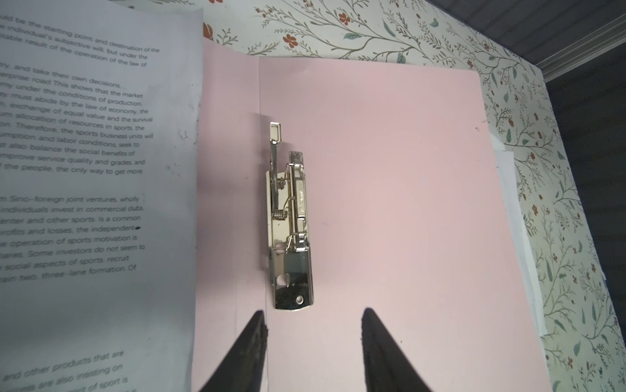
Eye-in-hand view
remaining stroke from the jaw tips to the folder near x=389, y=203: 11 centimetres
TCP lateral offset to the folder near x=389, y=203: 7 centimetres to the right
